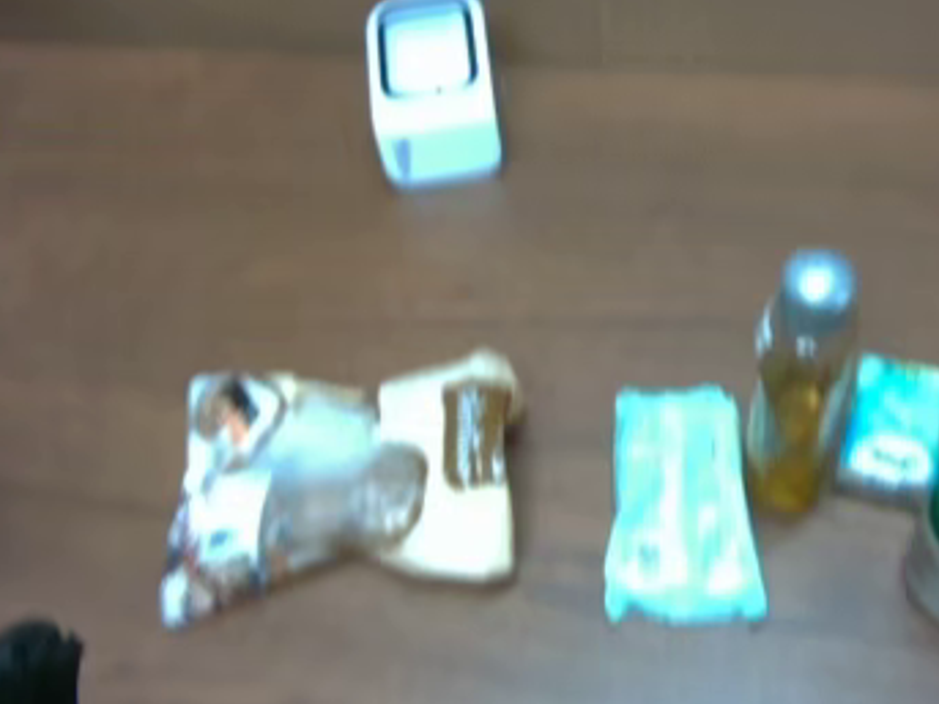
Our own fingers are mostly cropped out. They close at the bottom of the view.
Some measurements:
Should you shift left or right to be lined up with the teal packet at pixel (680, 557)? right
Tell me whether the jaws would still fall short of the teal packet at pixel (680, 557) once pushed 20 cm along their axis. Yes.
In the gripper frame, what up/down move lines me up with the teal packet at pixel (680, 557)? Down by 21.6 cm.
